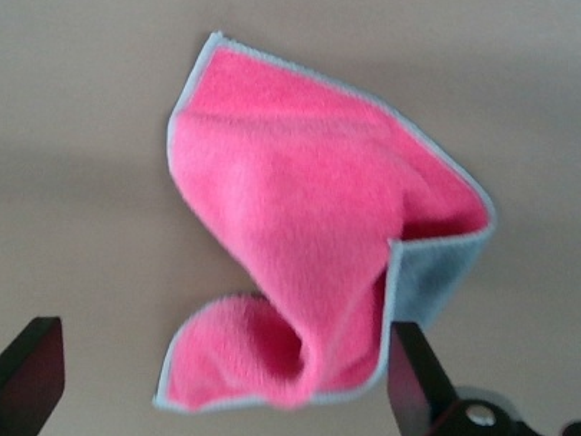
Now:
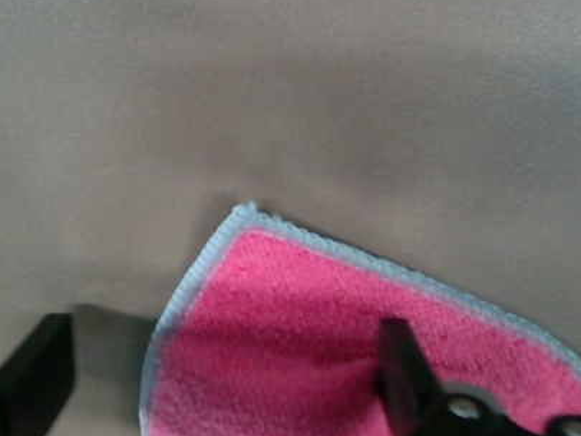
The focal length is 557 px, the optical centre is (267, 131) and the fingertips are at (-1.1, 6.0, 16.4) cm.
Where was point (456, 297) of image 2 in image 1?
[333, 82]
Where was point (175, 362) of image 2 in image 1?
[183, 123]
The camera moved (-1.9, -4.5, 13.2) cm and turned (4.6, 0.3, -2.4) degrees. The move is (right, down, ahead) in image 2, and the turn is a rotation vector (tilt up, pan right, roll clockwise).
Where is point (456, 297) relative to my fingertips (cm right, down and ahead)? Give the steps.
In image 1: (333, 82)
Lens distortion: small
Corrected for the turn = (333, 82) rotated by (-4.6, -0.3, 2.4) degrees = (331, 130)
Parallax in y = 130 - 297 = -167 px
Pixels from centre = 130 - 131 = -1 px
Depth = (focal length * move down - pixels from centre * move ahead) / parallax = (557 * (-4.5) - (-1) * 13.2) / (-167) = (-2506.5 - (-13.2)) / (-167) = -2493.3 / (-167) = 14.9 cm
Right of the camera = (x - centre x) * depth / focal length = (456 - 267) * 14.9 / 557 = 5.1 cm
Down from the camera = (y - centre y) * depth / focal length = (297 - 131) * 14.9 / 557 = 4.4 cm
Offset = (right, down, depth) - fingertips = (5.1, 4.4, 14.9) - (-1.1, 6.0, 16.4) = (6.2, -1.6, -1.5) cm
Would the fingertips close on that exact spot? no
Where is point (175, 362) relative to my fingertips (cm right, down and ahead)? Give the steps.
In image 1: (183, 123)
Lens distortion: small
Corrected for the turn = (183, 123) rotated by (-4.6, -0.3, 2.4) degrees = (179, 164)
Parallax in y = 164 - 362 = -198 px
Pixels from centre = 164 - 131 = 33 px
Depth = (focal length * move down - pixels from centre * move ahead) / parallax = (557 * (-4.5) - 33 * 13.2) / (-198) = (-2506.5 - 435.6) / (-198) = -2942.1 / (-198) = 14.9 cm
Right of the camera = (x - centre x) * depth / focal length = (175 - 267) * 14.9 / 557 = -2.5 cm
Down from the camera = (y - centre y) * depth / focal length = (362 - 131) * 14.9 / 557 = 6.2 cm
Offset = (right, down, depth) - fingertips = (-2.5, 6.2, 14.9) - (-1.1, 6.0, 16.4) = (-1.4, 0.2, -1.5) cm
Would the fingertips close on that exact spot? yes
